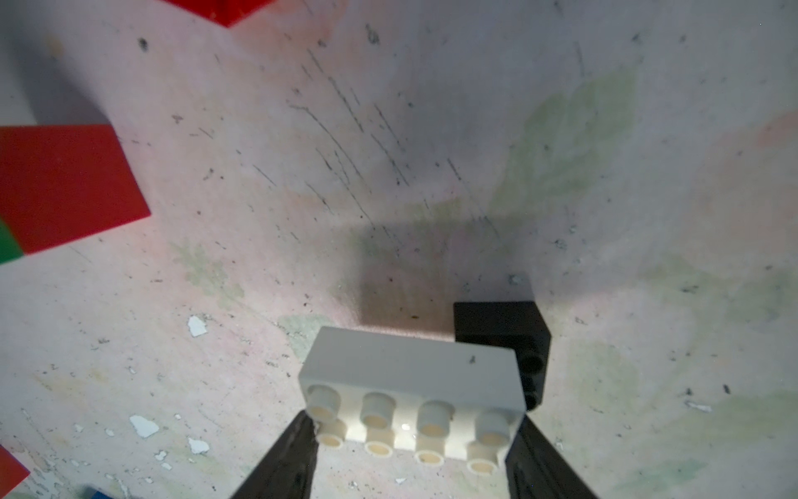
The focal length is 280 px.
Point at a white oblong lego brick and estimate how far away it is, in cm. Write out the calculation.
Location: (322, 397)
Edges: (320, 422), (325, 385)
Apparent size = √((325 - 320)² + (422 - 385)²) = 37 px
Physical size ≈ 1.1 cm
Distance = focal length × physical size / apparent size = 280 × 1.1 / 37 = 8.3 cm
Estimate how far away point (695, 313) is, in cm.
10.3
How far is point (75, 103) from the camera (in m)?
0.10
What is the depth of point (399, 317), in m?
0.12
